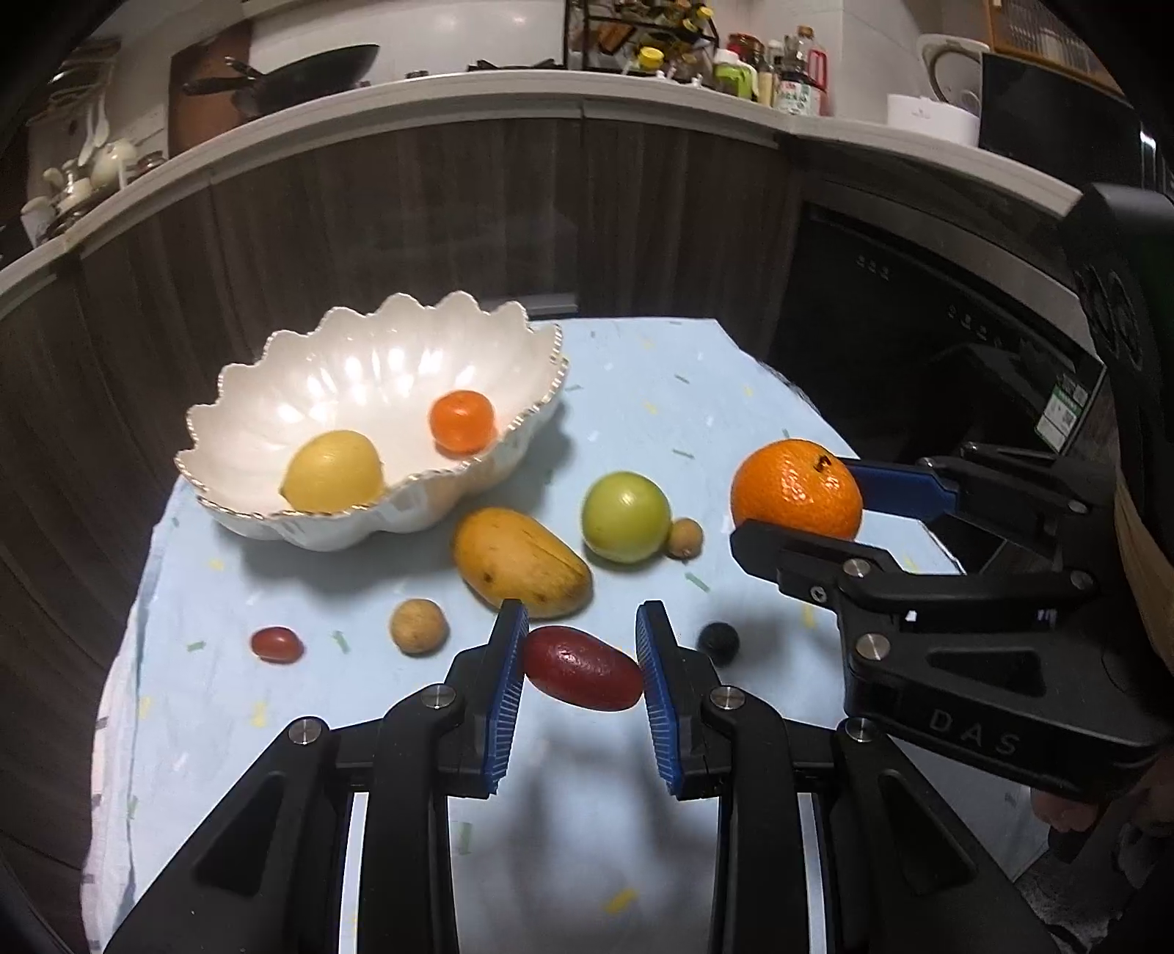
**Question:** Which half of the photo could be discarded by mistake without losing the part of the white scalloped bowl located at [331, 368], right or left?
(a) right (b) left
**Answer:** a

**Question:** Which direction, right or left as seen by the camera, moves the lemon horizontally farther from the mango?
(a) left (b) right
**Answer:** a

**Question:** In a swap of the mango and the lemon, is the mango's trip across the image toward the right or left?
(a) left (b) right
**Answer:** a

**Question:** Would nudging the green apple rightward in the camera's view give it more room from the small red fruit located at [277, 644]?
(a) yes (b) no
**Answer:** a

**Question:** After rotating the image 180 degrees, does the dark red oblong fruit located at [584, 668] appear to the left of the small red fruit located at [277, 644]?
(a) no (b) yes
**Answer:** b

